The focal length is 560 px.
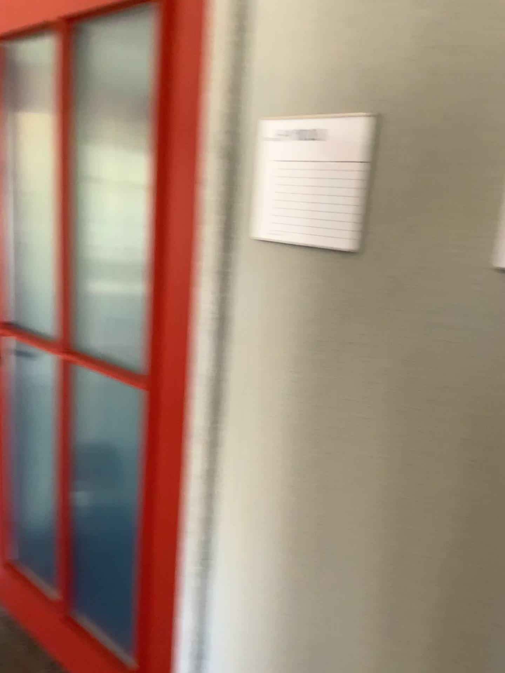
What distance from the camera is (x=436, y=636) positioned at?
90cm

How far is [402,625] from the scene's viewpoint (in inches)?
36.9

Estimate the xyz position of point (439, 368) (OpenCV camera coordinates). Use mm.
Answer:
(285, 59, 848)

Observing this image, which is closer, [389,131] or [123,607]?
[389,131]

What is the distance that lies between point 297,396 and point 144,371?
0.48 m

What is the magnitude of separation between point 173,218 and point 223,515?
2.11 feet

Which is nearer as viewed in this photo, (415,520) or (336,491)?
(415,520)

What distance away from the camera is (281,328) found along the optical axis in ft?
3.35

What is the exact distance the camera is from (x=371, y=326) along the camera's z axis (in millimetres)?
906

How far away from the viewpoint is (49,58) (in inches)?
74.5

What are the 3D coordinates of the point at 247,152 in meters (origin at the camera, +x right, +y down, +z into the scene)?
(-0.01, -0.32, 1.01)

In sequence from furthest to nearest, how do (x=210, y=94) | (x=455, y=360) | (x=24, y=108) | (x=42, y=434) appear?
(x=42, y=434)
(x=24, y=108)
(x=210, y=94)
(x=455, y=360)

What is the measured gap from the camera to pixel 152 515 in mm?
1441

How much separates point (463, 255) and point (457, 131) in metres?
0.17

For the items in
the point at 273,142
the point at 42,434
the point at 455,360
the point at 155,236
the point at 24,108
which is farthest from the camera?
the point at 42,434

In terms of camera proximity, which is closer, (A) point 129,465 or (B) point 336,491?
(B) point 336,491

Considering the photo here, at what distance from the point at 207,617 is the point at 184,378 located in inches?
21.2

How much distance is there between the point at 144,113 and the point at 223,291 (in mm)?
1389

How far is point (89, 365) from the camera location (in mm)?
1599

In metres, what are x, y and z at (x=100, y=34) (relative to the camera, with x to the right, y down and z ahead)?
(-0.67, -1.31, 2.48)

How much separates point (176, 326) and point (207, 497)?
1.25 ft

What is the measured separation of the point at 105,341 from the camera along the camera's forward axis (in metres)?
1.58

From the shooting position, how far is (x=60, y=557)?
1.84m
